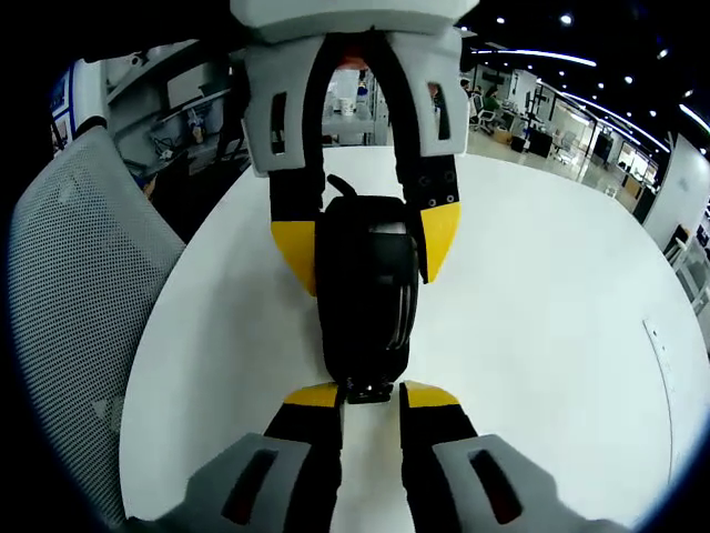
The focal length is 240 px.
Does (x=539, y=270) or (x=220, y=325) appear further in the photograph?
(x=539, y=270)

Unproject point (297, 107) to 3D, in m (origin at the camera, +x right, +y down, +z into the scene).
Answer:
(-0.026, -0.066, 0.074)

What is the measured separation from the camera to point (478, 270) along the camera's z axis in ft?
0.627

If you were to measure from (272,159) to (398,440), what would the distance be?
0.152m

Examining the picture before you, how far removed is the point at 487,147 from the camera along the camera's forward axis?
112.02 inches

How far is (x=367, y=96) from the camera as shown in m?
1.143

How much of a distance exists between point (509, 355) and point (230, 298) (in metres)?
0.218

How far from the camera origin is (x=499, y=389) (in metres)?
0.121

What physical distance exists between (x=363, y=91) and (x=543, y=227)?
1.406 metres

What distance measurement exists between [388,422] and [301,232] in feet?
0.362

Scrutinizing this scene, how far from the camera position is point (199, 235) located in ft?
0.749

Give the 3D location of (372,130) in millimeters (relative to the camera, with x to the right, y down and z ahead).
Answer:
(33, -552, 793)

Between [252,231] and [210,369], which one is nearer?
[210,369]

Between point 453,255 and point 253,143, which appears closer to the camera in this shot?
point 253,143

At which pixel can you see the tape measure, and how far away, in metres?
(361, 293), 0.091 metres

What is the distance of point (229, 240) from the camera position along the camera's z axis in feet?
0.722

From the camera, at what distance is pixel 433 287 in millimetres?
179

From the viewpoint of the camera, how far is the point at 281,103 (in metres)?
0.074
